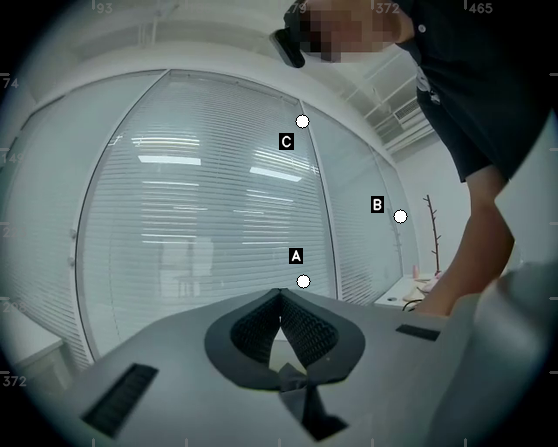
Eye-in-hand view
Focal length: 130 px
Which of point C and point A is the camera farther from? Point C.
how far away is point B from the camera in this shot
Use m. 1.298 metres.
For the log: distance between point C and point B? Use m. 1.557 metres.
